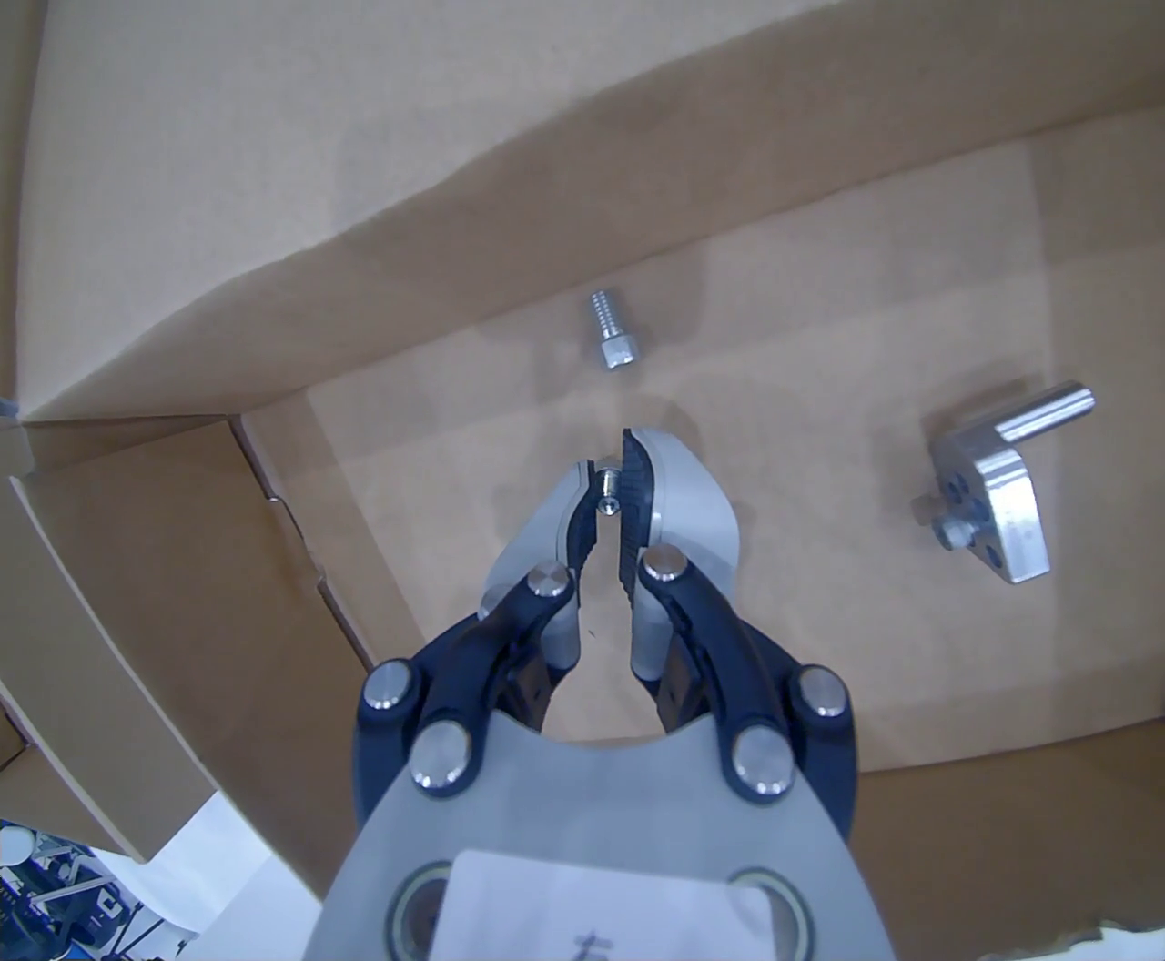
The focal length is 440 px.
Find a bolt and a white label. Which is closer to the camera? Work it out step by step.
Bolt: at (613, 333), depth ≈ 11.9 cm
White label: at (589, 920), depth ≈ 4.3 cm
Depths: 4.3 < 11.9
Closer: white label
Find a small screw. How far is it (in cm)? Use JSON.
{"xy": [609, 501], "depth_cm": 12.0}
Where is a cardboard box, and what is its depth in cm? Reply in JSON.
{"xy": [271, 136], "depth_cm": 6.9}
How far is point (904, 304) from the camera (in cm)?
11.3
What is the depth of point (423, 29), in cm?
6.1
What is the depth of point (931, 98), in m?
0.073
